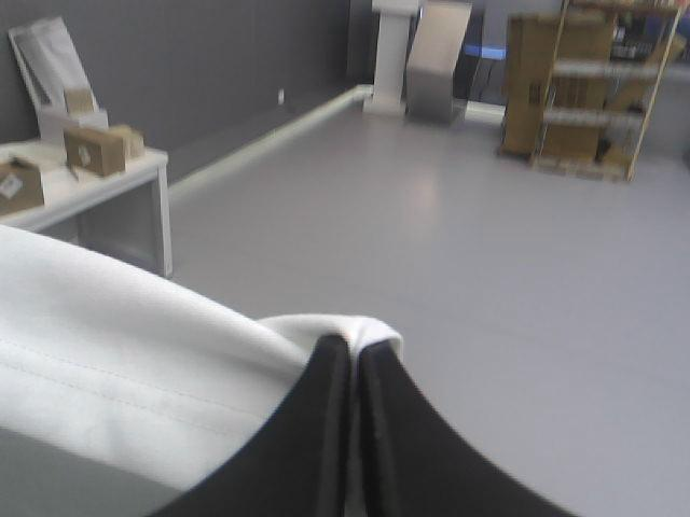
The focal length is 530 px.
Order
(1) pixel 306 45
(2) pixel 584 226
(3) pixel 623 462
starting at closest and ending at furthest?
(3) pixel 623 462, (2) pixel 584 226, (1) pixel 306 45

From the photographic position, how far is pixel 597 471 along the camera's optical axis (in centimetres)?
178.6

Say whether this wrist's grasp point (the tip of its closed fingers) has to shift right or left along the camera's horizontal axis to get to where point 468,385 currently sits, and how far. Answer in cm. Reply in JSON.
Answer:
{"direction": "right", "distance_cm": 49.4}

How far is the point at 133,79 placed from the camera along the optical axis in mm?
3288

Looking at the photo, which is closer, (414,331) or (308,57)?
(414,331)

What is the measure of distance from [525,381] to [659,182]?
3.12 meters

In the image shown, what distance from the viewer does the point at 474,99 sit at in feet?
19.78

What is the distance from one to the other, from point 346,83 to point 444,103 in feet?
5.65

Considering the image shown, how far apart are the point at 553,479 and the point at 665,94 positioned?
4.22 meters

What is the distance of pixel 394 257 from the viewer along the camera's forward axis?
9.952 ft

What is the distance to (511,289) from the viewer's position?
281.0cm

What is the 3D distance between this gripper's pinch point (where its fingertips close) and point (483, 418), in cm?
202.2

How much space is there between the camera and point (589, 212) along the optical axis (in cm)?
379.0

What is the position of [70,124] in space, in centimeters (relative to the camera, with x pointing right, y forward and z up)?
(-123.8, 243.7, 49.5)

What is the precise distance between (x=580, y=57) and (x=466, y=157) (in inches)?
46.52

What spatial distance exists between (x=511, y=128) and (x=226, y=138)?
8.245ft

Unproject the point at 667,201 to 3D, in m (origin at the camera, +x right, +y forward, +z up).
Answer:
(2.447, 4.062, 0.239)

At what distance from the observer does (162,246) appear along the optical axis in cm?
271.5

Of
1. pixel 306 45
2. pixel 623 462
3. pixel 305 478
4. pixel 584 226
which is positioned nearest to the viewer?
pixel 305 478

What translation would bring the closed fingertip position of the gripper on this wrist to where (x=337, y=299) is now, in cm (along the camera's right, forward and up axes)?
(-3.0, 251.1, -29.8)

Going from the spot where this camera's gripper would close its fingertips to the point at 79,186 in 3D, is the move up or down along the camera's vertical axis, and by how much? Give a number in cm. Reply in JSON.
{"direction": "up", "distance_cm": 21.8}

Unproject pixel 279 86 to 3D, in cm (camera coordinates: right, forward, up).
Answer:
(-61.8, 515.4, 142.0)

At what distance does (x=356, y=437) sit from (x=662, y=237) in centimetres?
397.6

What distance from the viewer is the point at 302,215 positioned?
11.432 ft

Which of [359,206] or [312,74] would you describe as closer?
[359,206]

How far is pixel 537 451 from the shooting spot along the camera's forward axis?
1.84 m

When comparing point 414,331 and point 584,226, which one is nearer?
point 414,331
